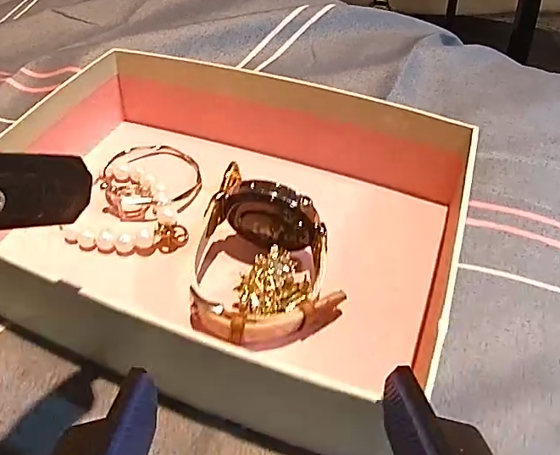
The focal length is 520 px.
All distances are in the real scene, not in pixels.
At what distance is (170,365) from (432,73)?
0.272 metres

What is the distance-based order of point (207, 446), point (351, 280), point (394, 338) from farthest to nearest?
point (351, 280) → point (394, 338) → point (207, 446)

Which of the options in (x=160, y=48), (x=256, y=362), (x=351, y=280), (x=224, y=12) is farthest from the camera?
(x=224, y=12)

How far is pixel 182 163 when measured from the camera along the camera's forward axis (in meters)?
0.271

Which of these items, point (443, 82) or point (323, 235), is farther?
point (443, 82)

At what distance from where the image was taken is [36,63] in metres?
0.335

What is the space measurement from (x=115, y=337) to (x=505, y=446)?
137mm

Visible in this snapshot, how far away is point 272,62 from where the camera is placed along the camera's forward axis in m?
0.350

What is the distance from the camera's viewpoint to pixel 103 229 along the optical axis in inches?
9.18

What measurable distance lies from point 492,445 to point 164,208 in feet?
0.571

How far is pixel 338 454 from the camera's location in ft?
0.509

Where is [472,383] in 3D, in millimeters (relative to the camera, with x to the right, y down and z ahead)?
(72, 57, 179)

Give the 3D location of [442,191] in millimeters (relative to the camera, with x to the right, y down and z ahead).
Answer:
(81, -18, 250)

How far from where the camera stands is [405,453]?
0.325 ft

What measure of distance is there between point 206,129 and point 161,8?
0.190 meters

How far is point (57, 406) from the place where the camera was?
0.167 metres

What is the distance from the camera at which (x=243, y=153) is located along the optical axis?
277mm

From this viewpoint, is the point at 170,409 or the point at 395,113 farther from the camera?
the point at 395,113

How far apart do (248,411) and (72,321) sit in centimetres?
6.6

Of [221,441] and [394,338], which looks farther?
[394,338]

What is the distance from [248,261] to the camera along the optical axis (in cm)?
22.4

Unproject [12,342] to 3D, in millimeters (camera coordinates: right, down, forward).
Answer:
(-106, 45, 184)

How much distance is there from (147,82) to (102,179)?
6.0 centimetres
